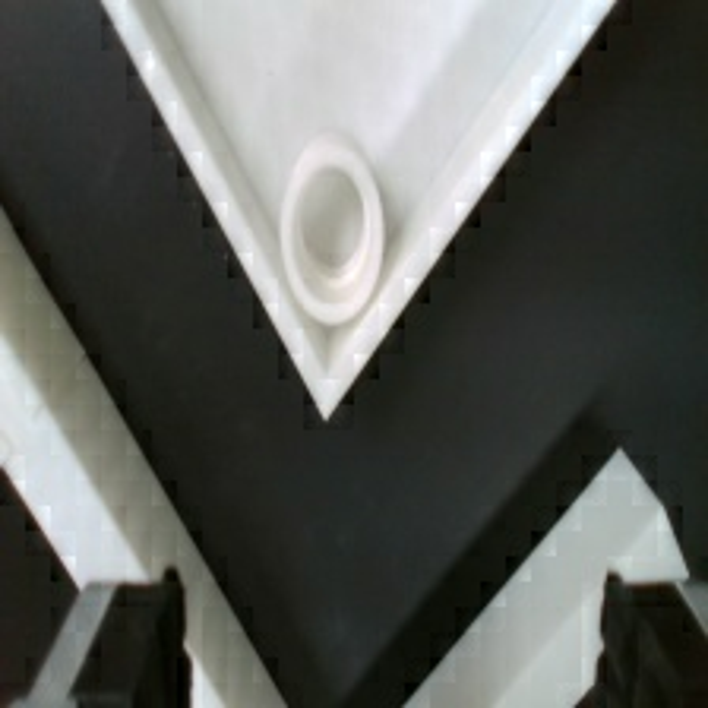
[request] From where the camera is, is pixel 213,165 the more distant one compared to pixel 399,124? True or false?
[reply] false
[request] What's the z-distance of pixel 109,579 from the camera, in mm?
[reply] Relative to the camera, pixel 109,579 sits at a depth of 178 mm.
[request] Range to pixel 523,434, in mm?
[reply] From where the picture was taken, pixel 523,434 is about 203 mm away.
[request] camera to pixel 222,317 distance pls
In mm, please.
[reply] Pixel 222,317 appears at a camera distance of 190 mm.
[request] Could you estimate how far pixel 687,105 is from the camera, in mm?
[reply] Looking through the camera, pixel 687,105 is about 184 mm away.
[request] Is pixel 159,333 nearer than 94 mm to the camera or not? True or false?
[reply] false
